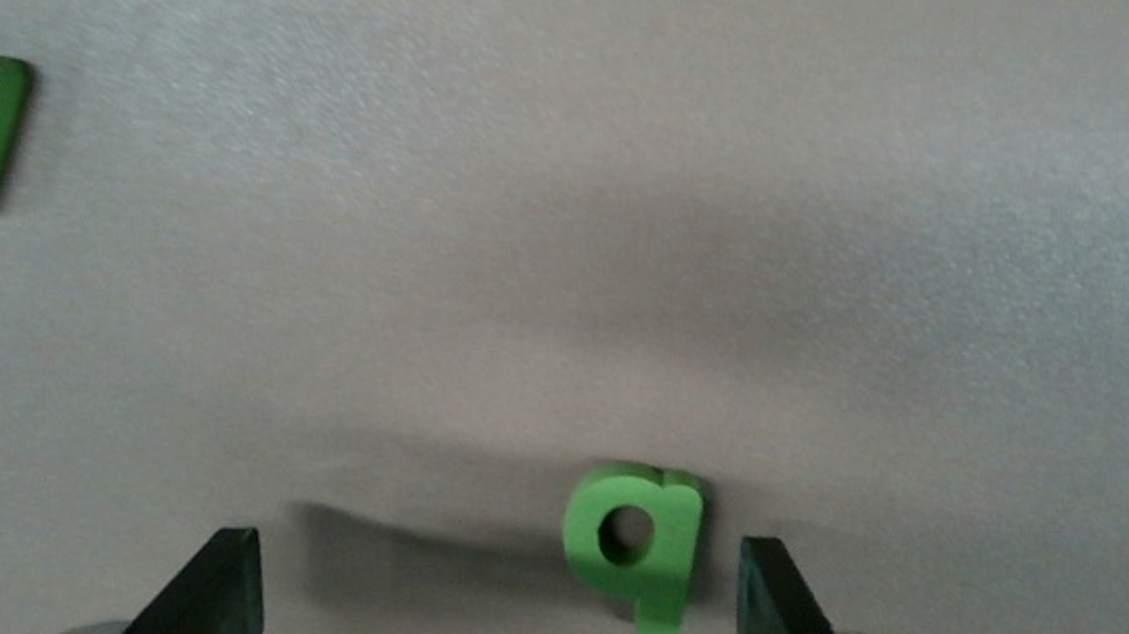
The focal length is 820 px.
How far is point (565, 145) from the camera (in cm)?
14.7
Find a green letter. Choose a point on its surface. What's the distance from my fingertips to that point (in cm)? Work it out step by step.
Where the fingertips would meet: pixel (501, 575), depth ≈ 16.4 cm
Green letter: pixel (651, 574), depth ≈ 14.9 cm
Ahead = object depth - fingertip depth = 14.9 - 16.4 = -1.5 cm
Right of the fingertips ≈ 2.9 cm
Down from the fingertips ≈ -0.6 cm
Distance = √(ahead² + right² + down²) = √((-1.5)² + 2.9² + (-0.6)²) = 3.3 cm
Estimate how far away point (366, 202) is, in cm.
15.1
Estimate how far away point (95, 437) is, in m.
0.161
